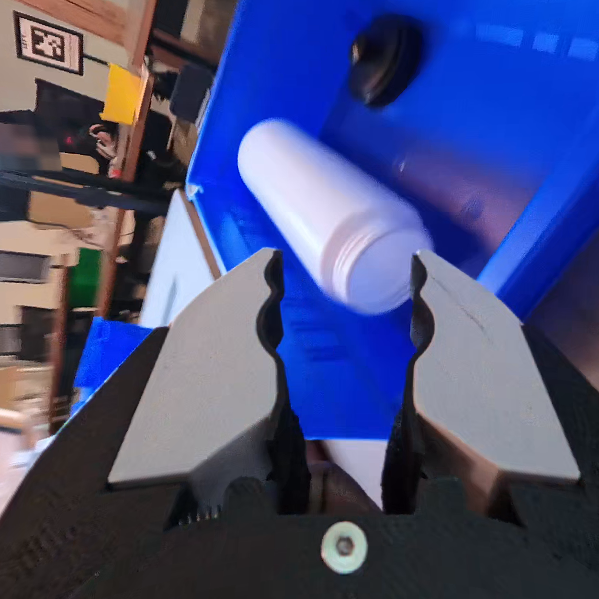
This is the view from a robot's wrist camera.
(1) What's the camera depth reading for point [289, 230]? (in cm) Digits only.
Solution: 22.3
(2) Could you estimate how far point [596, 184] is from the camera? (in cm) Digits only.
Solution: 12.0
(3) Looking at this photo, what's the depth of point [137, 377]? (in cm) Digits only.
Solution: 8.4
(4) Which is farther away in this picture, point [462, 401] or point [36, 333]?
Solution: point [36, 333]
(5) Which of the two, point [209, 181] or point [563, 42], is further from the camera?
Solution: point [209, 181]
